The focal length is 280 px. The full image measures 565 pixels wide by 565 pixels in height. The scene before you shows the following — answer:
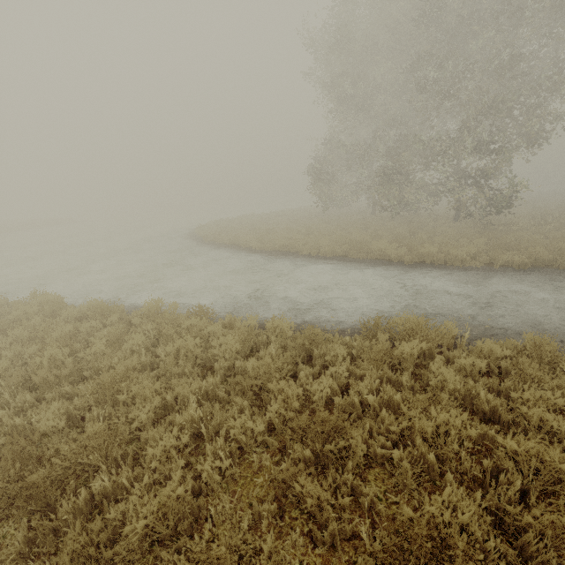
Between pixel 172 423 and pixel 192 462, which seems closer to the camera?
pixel 192 462

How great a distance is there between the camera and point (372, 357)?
484 centimetres

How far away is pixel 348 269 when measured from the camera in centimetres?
1182

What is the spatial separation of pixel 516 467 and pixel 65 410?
240 inches

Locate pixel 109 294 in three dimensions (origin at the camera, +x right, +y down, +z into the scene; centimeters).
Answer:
(-651, 45, 1065)

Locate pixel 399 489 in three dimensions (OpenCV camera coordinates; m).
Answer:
(1.31, 2.31, 3.16)

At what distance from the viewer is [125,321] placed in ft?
24.2

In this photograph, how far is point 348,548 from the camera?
272 centimetres

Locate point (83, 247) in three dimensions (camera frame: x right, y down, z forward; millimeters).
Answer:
(-15448, -2706, 21922)

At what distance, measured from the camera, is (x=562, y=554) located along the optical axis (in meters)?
2.59

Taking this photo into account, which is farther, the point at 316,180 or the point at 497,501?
the point at 316,180

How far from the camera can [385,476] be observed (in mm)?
3367

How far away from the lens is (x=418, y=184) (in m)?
20.2

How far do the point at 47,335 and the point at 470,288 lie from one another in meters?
11.6

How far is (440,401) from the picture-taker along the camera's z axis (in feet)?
13.3

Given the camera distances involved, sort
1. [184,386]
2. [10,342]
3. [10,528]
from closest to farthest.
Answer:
1. [10,528]
2. [184,386]
3. [10,342]

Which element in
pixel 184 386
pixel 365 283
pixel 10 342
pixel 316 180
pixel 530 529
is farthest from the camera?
pixel 316 180

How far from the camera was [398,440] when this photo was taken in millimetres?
3594

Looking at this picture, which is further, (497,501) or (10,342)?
(10,342)

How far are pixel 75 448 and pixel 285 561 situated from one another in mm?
2584

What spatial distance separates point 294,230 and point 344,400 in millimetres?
16534

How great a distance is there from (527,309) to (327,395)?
668 cm

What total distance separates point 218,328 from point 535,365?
5798 mm
